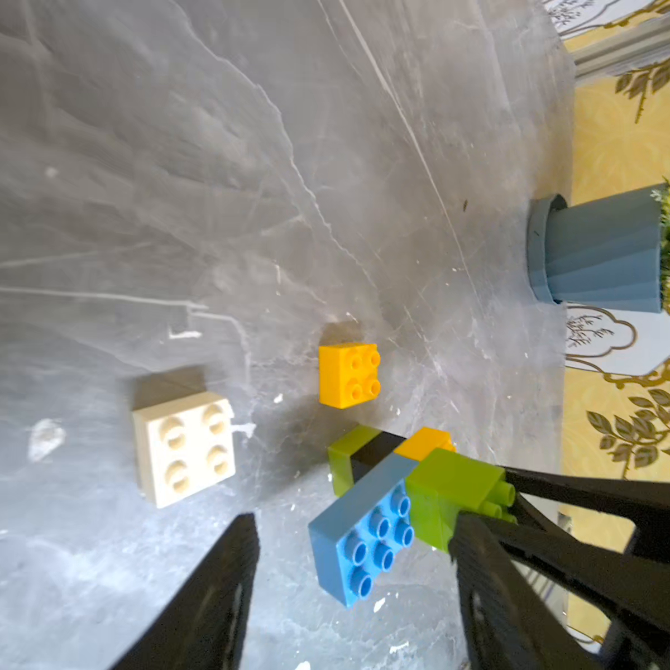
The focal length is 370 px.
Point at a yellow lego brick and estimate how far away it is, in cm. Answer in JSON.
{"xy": [349, 364], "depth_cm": 20.5}
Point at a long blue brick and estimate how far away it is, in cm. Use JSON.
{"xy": [341, 529], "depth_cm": 16.0}
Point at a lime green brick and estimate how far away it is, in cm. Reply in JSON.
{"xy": [364, 434], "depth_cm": 23.7}
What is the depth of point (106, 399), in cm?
14.1
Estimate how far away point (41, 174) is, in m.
0.125
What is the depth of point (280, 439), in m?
0.201
